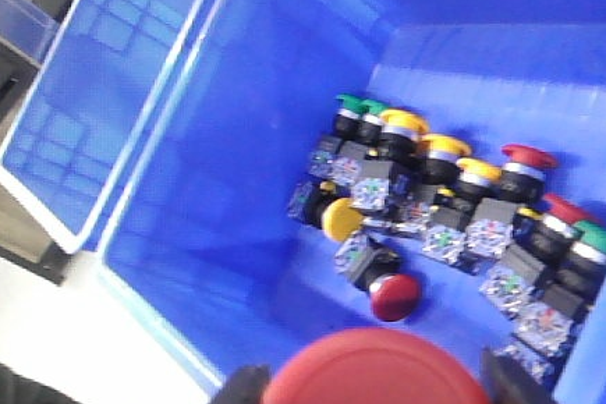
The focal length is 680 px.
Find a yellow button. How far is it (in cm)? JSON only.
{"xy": [340, 220], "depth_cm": 55.1}
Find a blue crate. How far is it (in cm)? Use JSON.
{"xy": [74, 144], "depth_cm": 90.9}
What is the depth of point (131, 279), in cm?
50.2
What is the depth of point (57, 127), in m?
0.90
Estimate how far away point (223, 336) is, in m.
0.46
